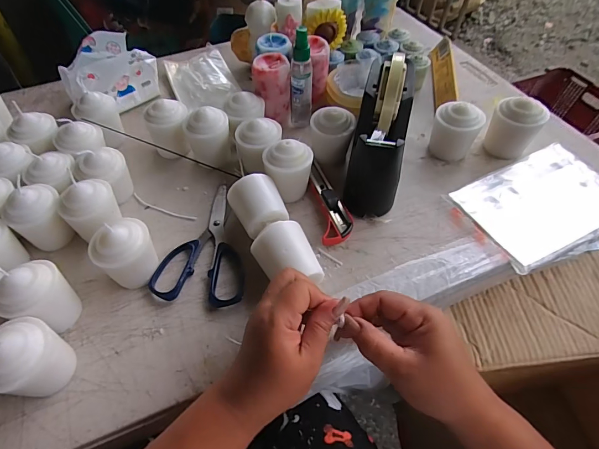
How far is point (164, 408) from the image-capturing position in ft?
0.998

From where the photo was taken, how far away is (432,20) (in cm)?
208.5

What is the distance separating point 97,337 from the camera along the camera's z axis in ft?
1.104

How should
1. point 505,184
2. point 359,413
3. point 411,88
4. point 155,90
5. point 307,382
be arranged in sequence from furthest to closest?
point 359,413
point 155,90
point 505,184
point 411,88
point 307,382

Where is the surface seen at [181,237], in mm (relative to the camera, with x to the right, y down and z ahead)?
(-139, 15, 408)

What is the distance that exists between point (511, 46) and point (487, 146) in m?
2.141

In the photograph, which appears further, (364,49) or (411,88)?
(364,49)

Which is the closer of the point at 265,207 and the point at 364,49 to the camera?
the point at 265,207

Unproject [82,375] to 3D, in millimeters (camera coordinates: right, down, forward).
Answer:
(-201, 140, 316)

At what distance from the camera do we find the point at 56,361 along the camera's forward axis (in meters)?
0.287

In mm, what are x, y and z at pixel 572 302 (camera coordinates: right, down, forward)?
(344, 99, 482)

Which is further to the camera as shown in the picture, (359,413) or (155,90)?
(359,413)

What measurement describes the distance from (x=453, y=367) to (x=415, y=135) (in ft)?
1.167

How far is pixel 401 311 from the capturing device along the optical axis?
0.278 meters

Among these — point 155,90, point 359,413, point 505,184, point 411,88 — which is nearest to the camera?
point 411,88

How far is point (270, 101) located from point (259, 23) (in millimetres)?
160

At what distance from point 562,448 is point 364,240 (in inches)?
20.76

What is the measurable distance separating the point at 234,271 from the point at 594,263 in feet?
1.558

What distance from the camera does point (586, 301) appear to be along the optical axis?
0.483m

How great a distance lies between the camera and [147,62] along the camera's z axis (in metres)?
0.541

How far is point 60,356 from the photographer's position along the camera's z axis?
293 millimetres

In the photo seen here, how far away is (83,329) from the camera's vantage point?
341 millimetres

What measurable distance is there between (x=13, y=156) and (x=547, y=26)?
9.300 feet
